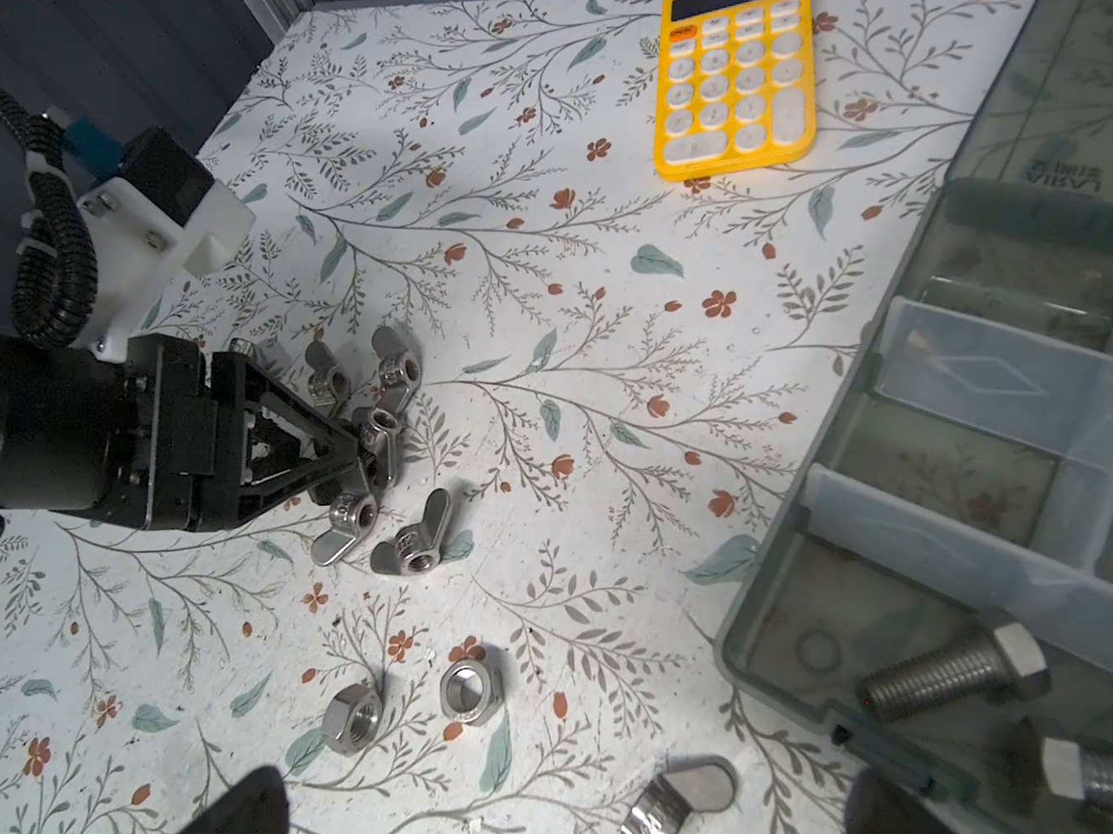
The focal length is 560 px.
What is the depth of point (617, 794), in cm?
21.4
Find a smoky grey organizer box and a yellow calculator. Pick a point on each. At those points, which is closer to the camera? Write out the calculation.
Smoky grey organizer box: pixel (793, 598), depth: about 22.0 cm
Yellow calculator: pixel (735, 85), depth: about 31.7 cm
Depths: 22.0 < 31.7
Closer: smoky grey organizer box
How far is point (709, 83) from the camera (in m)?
0.324
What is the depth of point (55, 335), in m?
0.192
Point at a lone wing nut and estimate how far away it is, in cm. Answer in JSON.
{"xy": [662, 822], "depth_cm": 19.1}
